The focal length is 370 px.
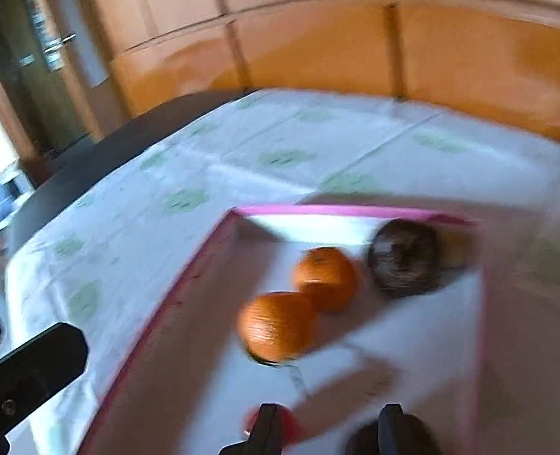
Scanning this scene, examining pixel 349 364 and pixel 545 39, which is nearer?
pixel 349 364

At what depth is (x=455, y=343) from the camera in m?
0.18

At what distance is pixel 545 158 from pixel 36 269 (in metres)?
0.60

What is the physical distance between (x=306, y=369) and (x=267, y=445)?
0.11 meters

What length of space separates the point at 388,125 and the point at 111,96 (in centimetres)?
212.9

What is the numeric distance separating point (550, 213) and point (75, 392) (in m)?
0.40

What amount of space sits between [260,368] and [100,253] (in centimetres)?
25.9

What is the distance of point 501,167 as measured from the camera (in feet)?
1.01

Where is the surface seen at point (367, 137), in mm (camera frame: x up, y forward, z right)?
(103, 401, 94)

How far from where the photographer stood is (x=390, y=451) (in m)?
0.08

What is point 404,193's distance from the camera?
30.3cm

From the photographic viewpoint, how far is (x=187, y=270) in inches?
9.98

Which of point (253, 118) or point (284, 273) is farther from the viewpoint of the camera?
point (253, 118)

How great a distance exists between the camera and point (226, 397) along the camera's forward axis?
0.19 metres

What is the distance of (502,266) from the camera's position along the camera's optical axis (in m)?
0.22

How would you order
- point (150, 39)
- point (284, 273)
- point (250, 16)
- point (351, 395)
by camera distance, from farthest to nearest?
1. point (150, 39)
2. point (250, 16)
3. point (284, 273)
4. point (351, 395)

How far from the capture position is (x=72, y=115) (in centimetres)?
322.8

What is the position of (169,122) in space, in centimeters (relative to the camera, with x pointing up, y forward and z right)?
(21.4, 70.0, -22.0)

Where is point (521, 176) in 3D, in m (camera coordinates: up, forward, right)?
(0.059, 0.292, 0.218)

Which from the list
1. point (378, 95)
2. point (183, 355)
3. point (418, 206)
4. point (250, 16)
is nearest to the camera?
point (183, 355)

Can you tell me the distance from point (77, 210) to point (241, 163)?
0.27m

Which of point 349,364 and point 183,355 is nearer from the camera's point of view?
point 349,364

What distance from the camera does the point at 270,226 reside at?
0.29 meters
